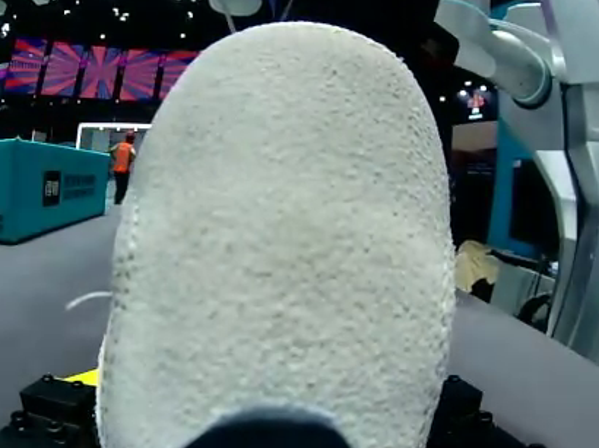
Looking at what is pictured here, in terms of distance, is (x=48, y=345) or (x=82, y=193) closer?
(x=48, y=345)

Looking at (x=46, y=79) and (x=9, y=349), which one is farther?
(x=46, y=79)

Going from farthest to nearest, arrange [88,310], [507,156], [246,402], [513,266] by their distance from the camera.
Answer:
[507,156] → [513,266] → [88,310] → [246,402]

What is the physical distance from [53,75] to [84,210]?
5516mm

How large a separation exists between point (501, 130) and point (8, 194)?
2700 millimetres

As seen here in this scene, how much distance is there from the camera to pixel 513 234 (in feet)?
3.90

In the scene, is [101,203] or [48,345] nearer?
[48,345]

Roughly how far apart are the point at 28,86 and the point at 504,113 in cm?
622.1

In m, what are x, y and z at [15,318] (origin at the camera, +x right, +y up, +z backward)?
(-0.190, -0.059, -0.135)

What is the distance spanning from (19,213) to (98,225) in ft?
0.64

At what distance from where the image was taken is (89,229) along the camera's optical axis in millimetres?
439

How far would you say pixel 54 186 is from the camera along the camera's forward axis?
0.38 m

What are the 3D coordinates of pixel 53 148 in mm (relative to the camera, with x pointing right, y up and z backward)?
(-370, 130, -355)

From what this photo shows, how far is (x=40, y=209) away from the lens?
1.116 feet

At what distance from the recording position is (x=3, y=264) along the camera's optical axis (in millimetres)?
211

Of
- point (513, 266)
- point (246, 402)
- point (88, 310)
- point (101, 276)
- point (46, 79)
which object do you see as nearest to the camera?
point (246, 402)

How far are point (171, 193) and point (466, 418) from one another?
9.2 centimetres

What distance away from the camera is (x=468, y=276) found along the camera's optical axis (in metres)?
2.19

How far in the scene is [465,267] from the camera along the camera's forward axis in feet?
7.26

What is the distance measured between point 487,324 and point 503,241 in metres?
2.20

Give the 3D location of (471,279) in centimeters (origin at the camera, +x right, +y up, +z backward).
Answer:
(138.8, -40.4, -218.2)

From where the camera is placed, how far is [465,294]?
38.7 centimetres

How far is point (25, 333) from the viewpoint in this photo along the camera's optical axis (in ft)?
0.41
